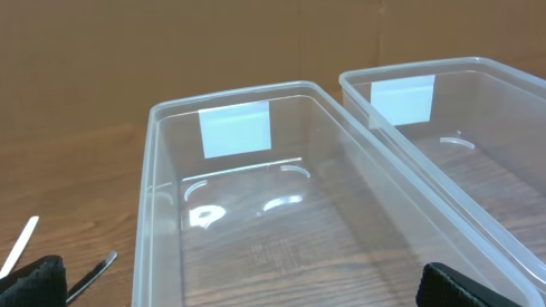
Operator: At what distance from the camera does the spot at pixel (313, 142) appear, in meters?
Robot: 0.431 meters
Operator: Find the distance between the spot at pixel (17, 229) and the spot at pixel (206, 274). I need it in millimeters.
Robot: 225 millimeters
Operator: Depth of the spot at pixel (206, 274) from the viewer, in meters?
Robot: 0.310 meters
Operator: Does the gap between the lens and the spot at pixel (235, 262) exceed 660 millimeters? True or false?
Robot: False
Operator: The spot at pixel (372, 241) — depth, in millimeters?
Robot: 335 millimeters
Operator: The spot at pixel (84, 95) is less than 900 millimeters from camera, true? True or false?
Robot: True
